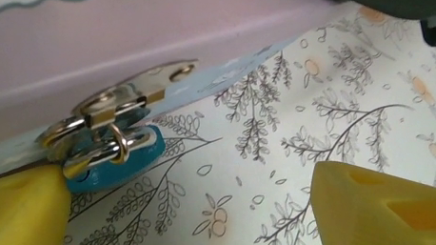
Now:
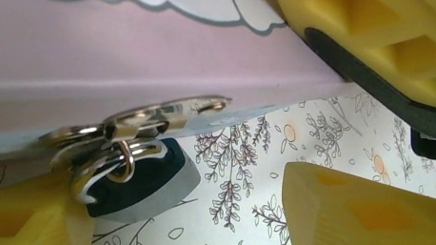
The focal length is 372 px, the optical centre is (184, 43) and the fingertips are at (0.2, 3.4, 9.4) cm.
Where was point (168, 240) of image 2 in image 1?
[197, 177]
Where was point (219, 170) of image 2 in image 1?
[240, 109]
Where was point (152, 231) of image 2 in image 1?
[181, 170]
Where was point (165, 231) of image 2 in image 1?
[193, 169]
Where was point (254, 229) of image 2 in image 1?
[286, 159]
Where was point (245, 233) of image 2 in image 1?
[276, 163]
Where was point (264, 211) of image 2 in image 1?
[294, 142]
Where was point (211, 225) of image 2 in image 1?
[240, 160]
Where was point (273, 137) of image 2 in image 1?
[294, 73]
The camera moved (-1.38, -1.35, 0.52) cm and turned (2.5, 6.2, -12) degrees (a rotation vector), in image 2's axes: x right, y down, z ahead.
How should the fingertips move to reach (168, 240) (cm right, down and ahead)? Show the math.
In image 1: (197, 177)
Lens distortion: small
Corrected for the turn = (197, 177) rotated by (-2.5, -6.2, 12) degrees = (126, 192)
Parallax in y = 192 − 240 = -48 px
Pixels from centre = 192 − 43 = 149 px
Depth = (focal length × move down − pixels from centre × move ahead) ÷ parallax = (372 × (-1.35) − 149 × 0.52) ÷ (-48) = (-502.2 − 77.48) ÷ (-48) = -579.68 ÷ (-48) = 12.1 cm
Right of the camera = (x − centre x) × depth ÷ focal length = (168 − 184) × 12.1 ÷ 372 = -0.5 cm
Down from the camera = (y − centre y) × depth ÷ focal length = (240 − 43) × 12.1 ÷ 372 = 6.4 cm
From the fingertips = (right, down, depth) − fingertips = (-0.5, 6.4, 12.1) − (0.2, 3.4, 9.4) = (-0.7, 3.0, 2.7) cm
Would the fingertips close on that exact spot? no
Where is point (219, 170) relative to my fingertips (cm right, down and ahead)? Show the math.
In image 1: (240, 109)
Lens distortion: small
Corrected for the turn = (240, 109) rotated by (-2.5, -6.2, 12) degrees = (183, 131)
Parallax in y = 131 − 170 = -39 px
Pixels from centre = 131 − 43 = 88 px
Depth = (focal length × move down − pixels from centre × move ahead) ÷ parallax = (372 × (-1.35) − 88 × 0.52) ÷ (-39) = (-502.2 − 45.76) ÷ (-39) = -547.96 ÷ (-39) = 14.1 cm
Right of the camera = (x − centre x) × depth ÷ focal length = (219 − 184) × 14.1 ÷ 372 = 1.3 cm
Down from the camera = (y − centre y) × depth ÷ focal length = (170 − 43) × 14.1 ÷ 372 = 4.8 cm
From the fingertips = (right, down, depth) − fingertips = (1.3, 4.8, 14.1) − (0.2, 3.4, 9.4) = (1.1, 1.4, 4.7) cm
Would the fingertips close on that exact spot? no
